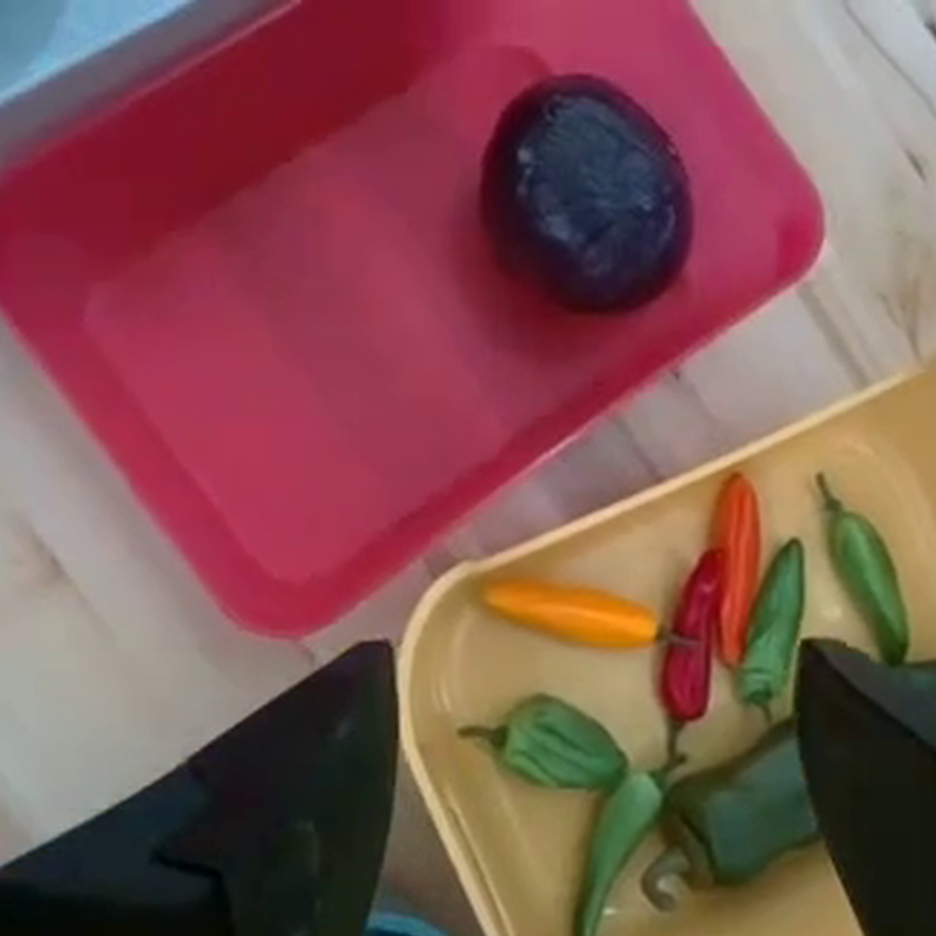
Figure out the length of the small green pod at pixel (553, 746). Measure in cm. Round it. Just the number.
4
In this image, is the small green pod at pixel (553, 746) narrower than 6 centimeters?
Yes
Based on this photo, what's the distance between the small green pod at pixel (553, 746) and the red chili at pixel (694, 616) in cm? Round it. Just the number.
6
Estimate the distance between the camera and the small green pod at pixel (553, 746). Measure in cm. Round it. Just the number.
28
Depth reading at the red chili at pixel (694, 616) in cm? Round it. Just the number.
29
